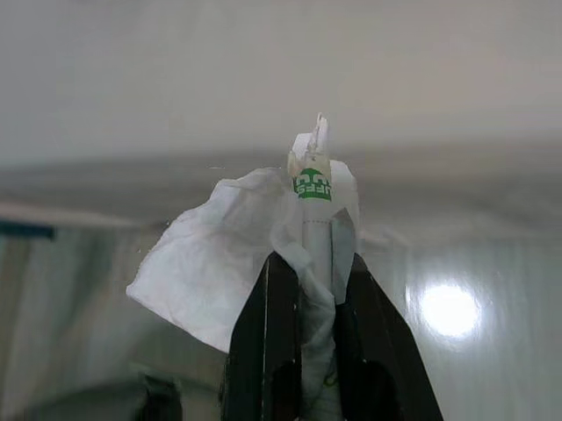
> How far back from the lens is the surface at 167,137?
about 298 mm
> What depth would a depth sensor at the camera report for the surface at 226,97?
about 287 mm
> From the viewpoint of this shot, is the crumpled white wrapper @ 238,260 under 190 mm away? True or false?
true
